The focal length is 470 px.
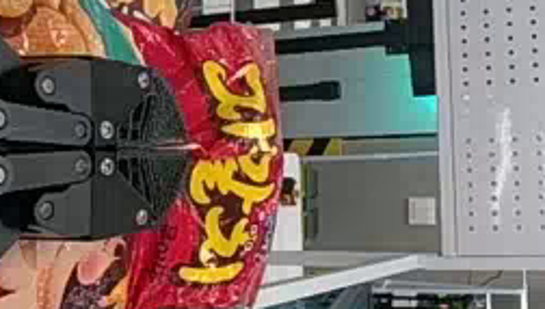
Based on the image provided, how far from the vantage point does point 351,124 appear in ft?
7.317

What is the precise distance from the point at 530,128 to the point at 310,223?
1.770 m

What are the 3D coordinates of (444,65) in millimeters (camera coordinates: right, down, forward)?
(192, -99, 501)

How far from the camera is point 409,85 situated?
2148 mm

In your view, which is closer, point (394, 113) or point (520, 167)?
point (520, 167)

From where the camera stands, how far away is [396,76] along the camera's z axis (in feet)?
7.112

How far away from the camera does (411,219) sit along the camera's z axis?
6.846ft

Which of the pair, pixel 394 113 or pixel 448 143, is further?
pixel 394 113

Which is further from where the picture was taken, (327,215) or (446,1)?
(327,215)

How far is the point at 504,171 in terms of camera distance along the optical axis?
1.569 feet

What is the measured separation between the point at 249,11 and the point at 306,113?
2.031 ft

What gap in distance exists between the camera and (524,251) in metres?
0.470

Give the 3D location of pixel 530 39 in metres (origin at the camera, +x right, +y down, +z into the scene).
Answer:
(0.281, -0.125, 0.472)

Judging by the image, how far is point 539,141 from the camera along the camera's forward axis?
46.9 cm

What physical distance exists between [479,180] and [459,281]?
1757mm

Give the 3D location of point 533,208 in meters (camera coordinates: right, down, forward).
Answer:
(0.279, 0.059, 0.469)

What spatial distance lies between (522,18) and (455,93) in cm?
11.0

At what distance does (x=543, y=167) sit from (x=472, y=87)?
0.379 feet

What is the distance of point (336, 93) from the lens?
1708mm

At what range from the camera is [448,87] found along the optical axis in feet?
1.637

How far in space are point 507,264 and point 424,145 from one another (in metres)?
1.722
